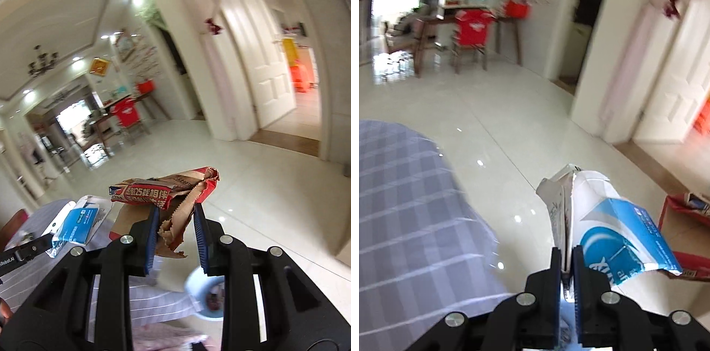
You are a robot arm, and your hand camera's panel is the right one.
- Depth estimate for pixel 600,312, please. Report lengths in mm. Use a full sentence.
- Pixel 600,312 lies at roughly 66 mm from the camera.
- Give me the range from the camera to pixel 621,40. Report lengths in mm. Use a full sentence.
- Seen from the camera, pixel 621,40 lies at a depth of 1250 mm.
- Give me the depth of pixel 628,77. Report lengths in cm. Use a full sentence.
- Pixel 628,77 lies at roughly 133.7 cm from the camera.
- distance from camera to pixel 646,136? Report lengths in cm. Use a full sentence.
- The distance from the camera to pixel 646,136 is 182.4 cm.
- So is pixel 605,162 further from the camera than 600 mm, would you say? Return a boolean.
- true
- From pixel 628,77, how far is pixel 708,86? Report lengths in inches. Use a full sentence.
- distance from pixel 628,77 to pixel 708,86 is roughly 41.9 in
